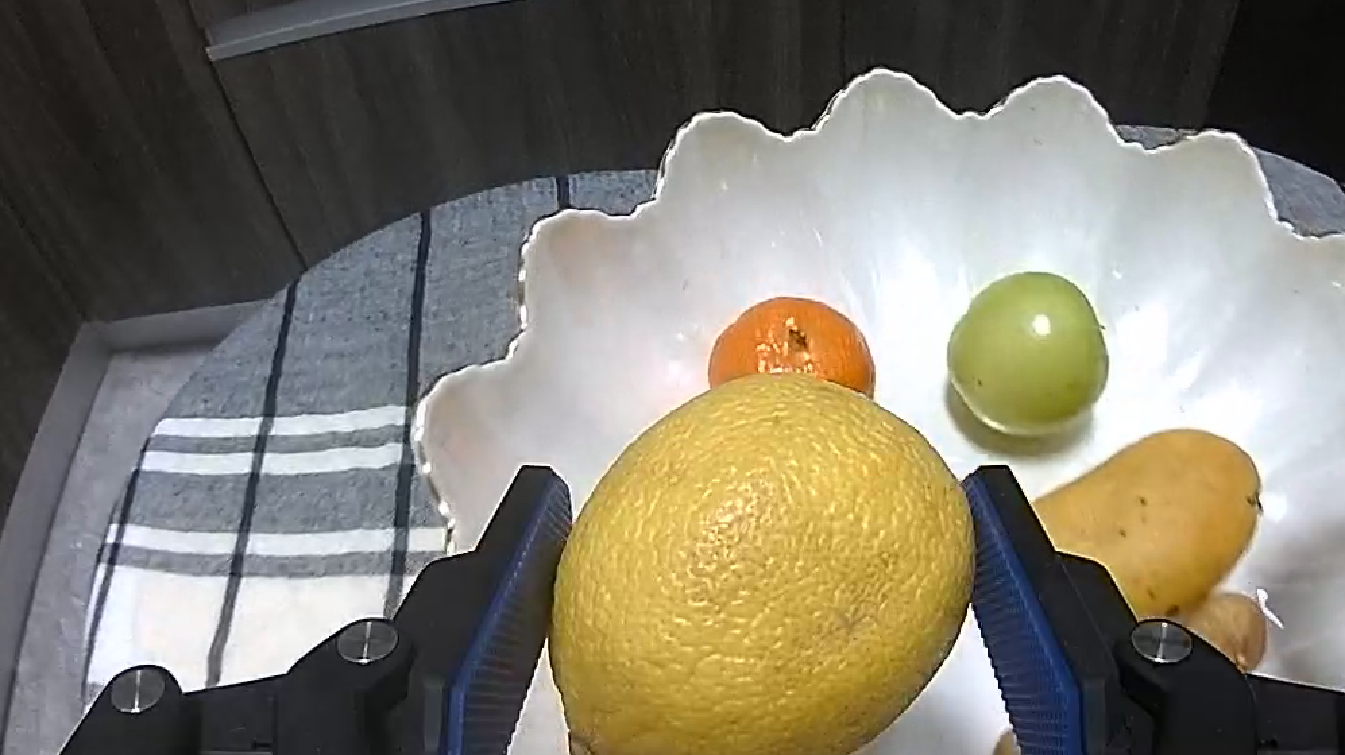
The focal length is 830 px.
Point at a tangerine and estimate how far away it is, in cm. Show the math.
Location: (793, 347)
Opposite edges: (715, 339), (869, 347)
Span in the image = sqrt((869 - 715)^2 + (347 - 339)^2) = 154 px
Actual span: about 4.3 cm
Depth = focal length * actual span / span in the image = 830 * 4.3 / 154 = 23.2 cm
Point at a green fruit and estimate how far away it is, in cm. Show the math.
Location: (1029, 353)
Opposite edges: (1027, 271), (1027, 440)
Span in the image = 440 - 271 = 169 px
Actual span: about 4.8 cm
Depth = focal length * actual span / span in the image = 830 * 4.8 / 169 = 23.6 cm
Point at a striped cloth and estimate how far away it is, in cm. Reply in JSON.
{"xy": [273, 529], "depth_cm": 23.2}
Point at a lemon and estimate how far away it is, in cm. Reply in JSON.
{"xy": [762, 585], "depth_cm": 8.7}
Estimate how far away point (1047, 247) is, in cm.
27.4
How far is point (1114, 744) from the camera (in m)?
0.064
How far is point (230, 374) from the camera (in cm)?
27.9
